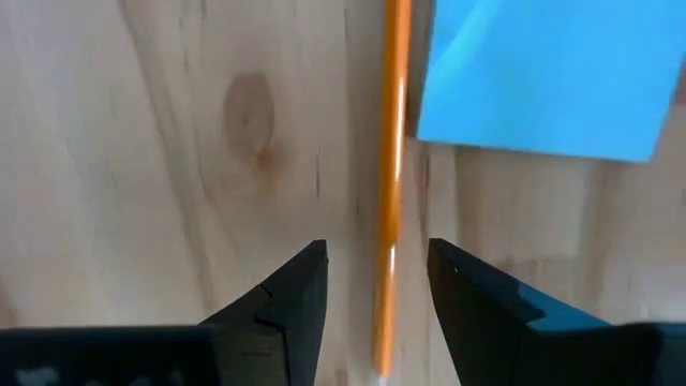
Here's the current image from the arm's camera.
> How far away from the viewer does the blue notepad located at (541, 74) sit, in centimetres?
10.5 centimetres
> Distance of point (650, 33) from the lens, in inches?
4.0 inches
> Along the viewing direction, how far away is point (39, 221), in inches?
4.6 inches
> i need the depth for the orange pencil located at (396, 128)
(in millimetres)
107 millimetres
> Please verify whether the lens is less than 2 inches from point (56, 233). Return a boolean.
false
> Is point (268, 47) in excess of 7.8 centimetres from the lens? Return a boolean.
true
